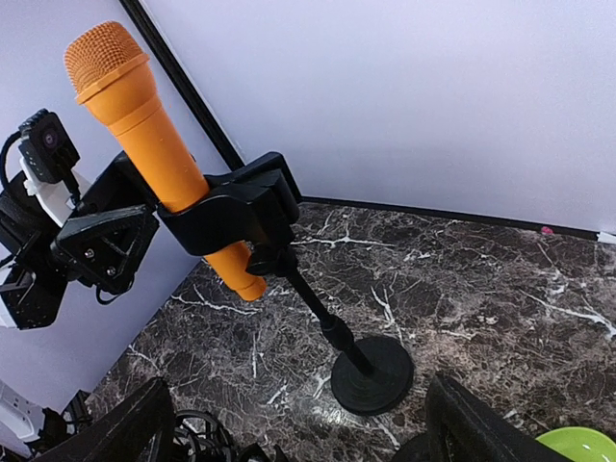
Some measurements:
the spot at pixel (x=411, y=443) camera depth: 29.9cm.
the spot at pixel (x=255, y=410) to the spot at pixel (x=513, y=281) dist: 41.0cm.
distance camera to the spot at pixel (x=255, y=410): 42.9cm.
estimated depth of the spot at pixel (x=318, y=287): 55.8cm.
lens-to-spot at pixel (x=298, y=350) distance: 47.9cm.
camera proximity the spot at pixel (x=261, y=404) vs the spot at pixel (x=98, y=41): The spot at pixel (x=98, y=41).
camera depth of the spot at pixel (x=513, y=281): 38.8cm.
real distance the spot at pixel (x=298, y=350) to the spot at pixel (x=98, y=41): 45.9cm.
